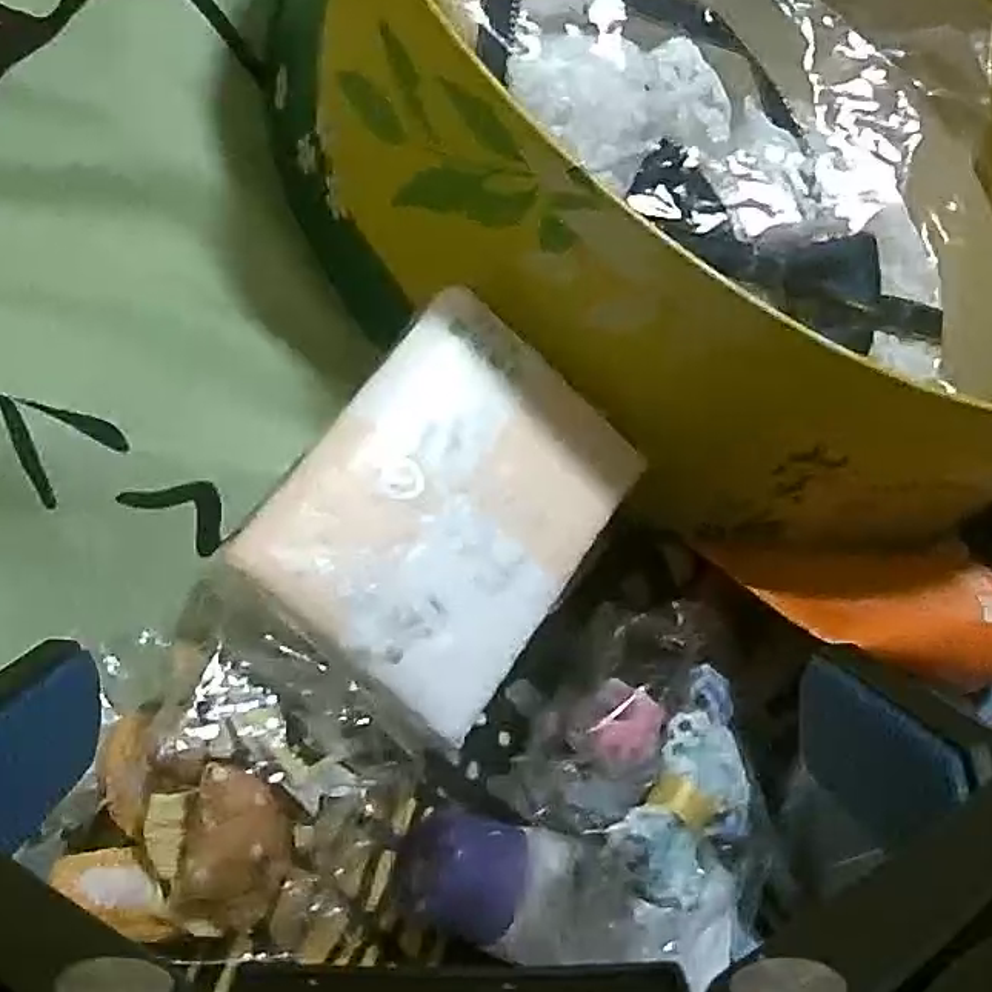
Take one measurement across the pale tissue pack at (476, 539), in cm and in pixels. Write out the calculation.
True size ~ 5.5 cm
Edges: (336, 422), (554, 605)
Size in pixels = sqrt((554 - 336)**2 + (605 - 422)**2) = 285 px
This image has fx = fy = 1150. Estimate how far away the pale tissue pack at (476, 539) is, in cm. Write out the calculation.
Depth = focal length * true size / size in pixels = 1150 * 5.5 / 285 = 22.2 cm
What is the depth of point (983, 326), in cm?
35.3
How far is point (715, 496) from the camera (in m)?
0.249
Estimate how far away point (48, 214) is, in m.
0.251
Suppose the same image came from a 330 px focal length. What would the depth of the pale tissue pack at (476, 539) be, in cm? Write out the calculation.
Depth = focal length * true size / size in pixels = 330 * 5.5 / 285 = 6.4 cm
